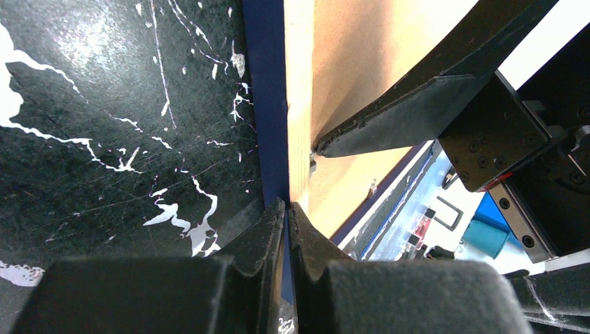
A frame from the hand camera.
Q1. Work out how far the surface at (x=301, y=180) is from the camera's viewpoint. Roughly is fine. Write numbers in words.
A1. one hundred forty-two millimetres

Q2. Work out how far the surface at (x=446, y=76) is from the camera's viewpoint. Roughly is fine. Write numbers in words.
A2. one hundred thirty-one millimetres

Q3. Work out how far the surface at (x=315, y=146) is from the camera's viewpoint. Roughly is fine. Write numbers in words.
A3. one hundred sixty-four millimetres

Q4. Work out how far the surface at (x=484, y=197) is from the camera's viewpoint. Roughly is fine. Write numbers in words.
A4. two thousand four hundred forty-eight millimetres

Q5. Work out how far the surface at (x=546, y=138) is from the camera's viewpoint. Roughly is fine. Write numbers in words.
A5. one hundred twenty-four millimetres

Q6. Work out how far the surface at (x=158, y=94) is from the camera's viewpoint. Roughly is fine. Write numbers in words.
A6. ninety millimetres

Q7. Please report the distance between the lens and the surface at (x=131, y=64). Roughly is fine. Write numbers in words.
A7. eighty millimetres

